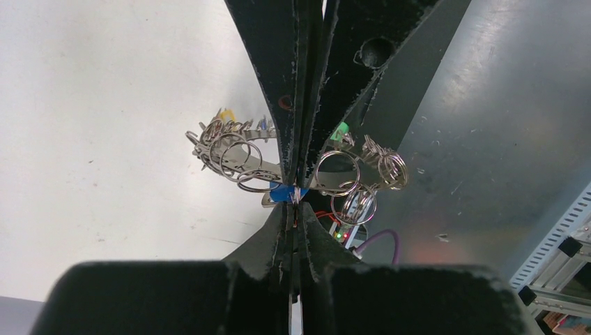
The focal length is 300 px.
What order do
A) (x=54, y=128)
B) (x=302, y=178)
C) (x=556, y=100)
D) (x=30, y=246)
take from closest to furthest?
(x=302, y=178), (x=54, y=128), (x=556, y=100), (x=30, y=246)

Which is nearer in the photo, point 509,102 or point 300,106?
point 300,106

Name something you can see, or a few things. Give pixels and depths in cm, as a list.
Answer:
- grey metal shelf (474, 139): 42.9 cm

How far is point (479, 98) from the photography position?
1.317 feet

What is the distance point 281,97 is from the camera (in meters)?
0.087

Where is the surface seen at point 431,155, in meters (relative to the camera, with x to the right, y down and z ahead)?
(0.190, -0.021, 0.435)

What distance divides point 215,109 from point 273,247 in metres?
0.327

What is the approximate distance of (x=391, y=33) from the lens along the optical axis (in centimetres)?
6.3

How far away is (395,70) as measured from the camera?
0.376 m

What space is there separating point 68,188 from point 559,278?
85.6cm

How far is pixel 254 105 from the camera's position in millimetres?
384

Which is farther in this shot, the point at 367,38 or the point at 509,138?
the point at 509,138

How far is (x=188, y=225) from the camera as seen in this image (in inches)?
18.16

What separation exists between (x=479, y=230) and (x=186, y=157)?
480 millimetres

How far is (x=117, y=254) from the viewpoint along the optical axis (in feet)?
1.572

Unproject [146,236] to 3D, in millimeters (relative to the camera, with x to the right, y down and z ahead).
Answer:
(-238, 103, 466)

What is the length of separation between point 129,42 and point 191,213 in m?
0.239

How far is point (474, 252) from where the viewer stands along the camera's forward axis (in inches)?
20.72
